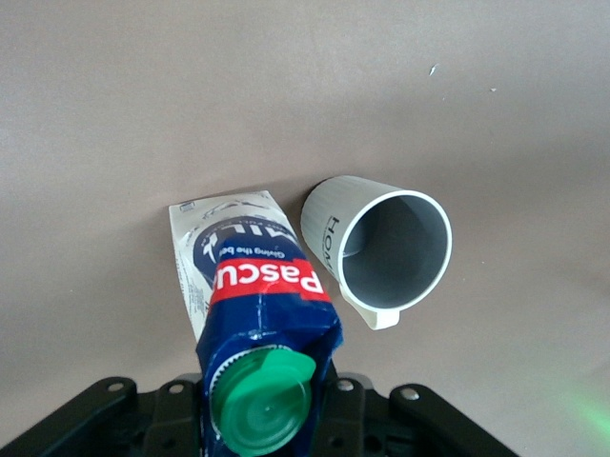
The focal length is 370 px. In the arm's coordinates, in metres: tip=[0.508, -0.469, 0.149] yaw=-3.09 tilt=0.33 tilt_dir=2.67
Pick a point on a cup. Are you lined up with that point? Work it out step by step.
Cup: at (379, 237)
Where the gripper would land: (241, 264)
Gap right in the image: about 0.117 m
Gap up in the image: about 0.016 m
Image right, in the arm's axes = (cos(yaw), sin(yaw)) = (cos(-3.09), sin(-3.09)) = (-0.999, -0.052)
Image up, in the arm's axes = (-sin(yaw), cos(yaw)) = (0.052, -0.999)
Move = gap right * image right + gap up * image up = 0.117 * (-0.999, -0.052) + 0.016 * (0.052, -0.999) = (-0.116, -0.022) m
New position = tip + move = (0.508, -0.469) + (-0.116, -0.022) = (0.392, -0.491) m
Length of the move = sqrt((-0.116)^2 + (-0.022)^2) = 0.118 m
Lined up (within 0.02 m)? 0.118 >= 0.02, so no
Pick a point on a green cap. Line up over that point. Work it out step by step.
Green cap: at (261, 397)
Where the gripper would land: (241, 264)
Gap right in the image: about -0.018 m, ignoring height (the point only appears right of the landing spot because of the viewpoint)
Gap up in the image: about 0.028 m, ignoring height (the point only appears below the landing spot because of the viewpoint)
Image right, in the arm's axes = (cos(yaw), sin(yaw)) = (cos(-3.09), sin(-3.09)) = (-0.999, -0.052)
Image up, in the arm's axes = (-sin(yaw), cos(yaw)) = (0.052, -0.999)
Move = gap right * image right + gap up * image up = -0.018 * (-0.999, -0.052) + 0.028 * (0.052, -0.999) = (0.019, -0.027) m
New position = tip + move = (0.508, -0.469) + (0.019, -0.027) = (0.527, -0.496) m
Length of the move = sqrt(0.019^2 + (-0.027)^2) = 0.033 m
Already lined up (within 0.02 m)? 0.033 >= 0.02, so no
